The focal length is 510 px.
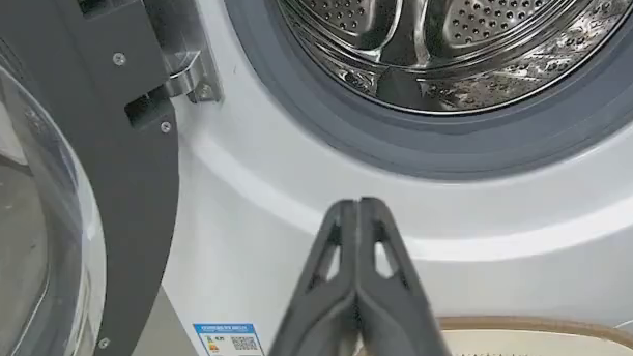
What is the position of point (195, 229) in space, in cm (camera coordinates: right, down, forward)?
(-11.3, 4.8, 49.0)

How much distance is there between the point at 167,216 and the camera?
390 mm

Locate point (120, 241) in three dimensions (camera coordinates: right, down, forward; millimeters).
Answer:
(-133, 43, 358)

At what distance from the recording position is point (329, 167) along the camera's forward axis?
45.1cm

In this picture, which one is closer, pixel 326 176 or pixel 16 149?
pixel 16 149

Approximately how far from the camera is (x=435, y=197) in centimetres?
45.1

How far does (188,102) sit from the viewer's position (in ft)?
1.398

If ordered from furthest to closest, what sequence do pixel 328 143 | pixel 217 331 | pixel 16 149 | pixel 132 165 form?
pixel 217 331 > pixel 328 143 > pixel 132 165 > pixel 16 149

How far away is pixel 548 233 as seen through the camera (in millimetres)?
446

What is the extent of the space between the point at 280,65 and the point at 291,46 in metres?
0.027

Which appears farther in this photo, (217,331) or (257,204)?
(217,331)

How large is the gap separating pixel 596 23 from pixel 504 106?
100mm

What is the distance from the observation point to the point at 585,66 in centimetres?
42.1

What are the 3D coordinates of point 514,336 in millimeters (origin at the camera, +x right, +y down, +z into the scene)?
(200, 161, 495)

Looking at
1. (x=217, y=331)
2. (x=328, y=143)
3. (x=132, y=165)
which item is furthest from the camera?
(x=217, y=331)

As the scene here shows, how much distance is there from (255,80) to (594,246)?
1.071 ft

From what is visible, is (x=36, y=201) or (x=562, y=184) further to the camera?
(x=562, y=184)

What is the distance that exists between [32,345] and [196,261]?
8.06 inches

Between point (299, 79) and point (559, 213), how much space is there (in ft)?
0.841

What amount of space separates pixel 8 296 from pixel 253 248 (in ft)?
0.694

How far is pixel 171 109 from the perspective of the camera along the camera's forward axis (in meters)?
0.373

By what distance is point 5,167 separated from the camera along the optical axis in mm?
289

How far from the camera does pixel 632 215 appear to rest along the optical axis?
1.362 feet
